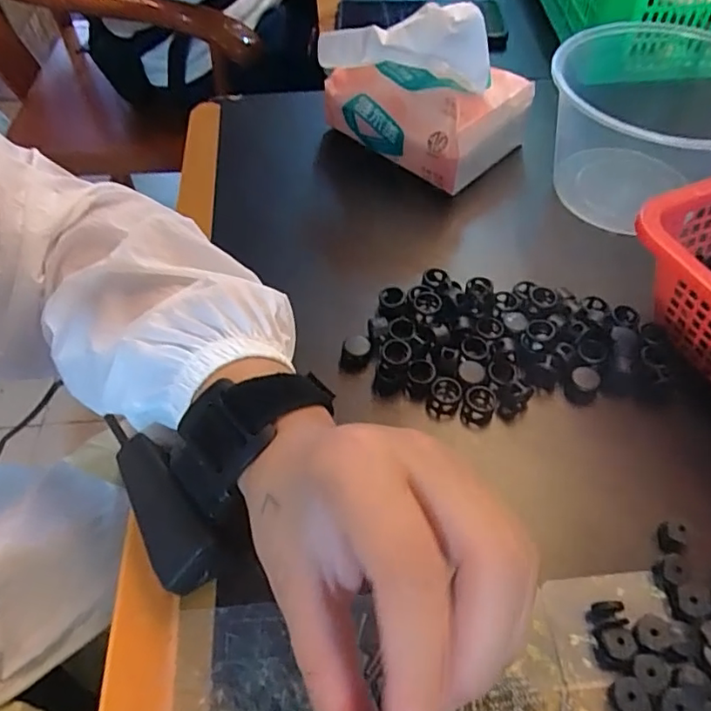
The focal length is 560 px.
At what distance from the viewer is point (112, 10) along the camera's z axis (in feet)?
2.393

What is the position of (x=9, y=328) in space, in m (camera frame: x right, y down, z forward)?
(-0.190, -0.015, 0.310)

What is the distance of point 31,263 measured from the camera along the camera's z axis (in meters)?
0.296

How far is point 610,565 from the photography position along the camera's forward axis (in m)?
0.262

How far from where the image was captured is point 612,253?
1.323 feet

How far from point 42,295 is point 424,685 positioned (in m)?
0.283

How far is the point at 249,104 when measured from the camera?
1.630 feet

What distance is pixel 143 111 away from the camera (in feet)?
3.209

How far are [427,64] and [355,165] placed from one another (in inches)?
4.31

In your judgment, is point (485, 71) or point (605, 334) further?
point (485, 71)

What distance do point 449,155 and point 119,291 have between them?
0.241m

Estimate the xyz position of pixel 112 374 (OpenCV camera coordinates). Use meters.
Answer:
(-0.116, 0.009, 0.271)

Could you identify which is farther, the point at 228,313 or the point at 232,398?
the point at 228,313

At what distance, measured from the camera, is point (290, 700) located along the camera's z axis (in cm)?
22.8

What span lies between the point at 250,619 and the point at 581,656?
0.465ft

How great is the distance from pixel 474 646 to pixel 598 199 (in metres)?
0.369

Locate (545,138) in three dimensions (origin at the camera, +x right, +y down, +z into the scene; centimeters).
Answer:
(16.1, -18.4, 47.8)

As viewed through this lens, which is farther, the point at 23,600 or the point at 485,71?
the point at 485,71

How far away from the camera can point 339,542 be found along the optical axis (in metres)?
0.174

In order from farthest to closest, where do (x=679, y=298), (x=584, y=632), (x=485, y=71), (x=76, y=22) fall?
(x=76, y=22)
(x=485, y=71)
(x=679, y=298)
(x=584, y=632)

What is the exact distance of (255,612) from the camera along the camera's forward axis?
9.76 inches

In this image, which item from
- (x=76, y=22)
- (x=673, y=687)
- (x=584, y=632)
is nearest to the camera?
(x=673, y=687)

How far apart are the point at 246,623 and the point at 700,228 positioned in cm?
31.8
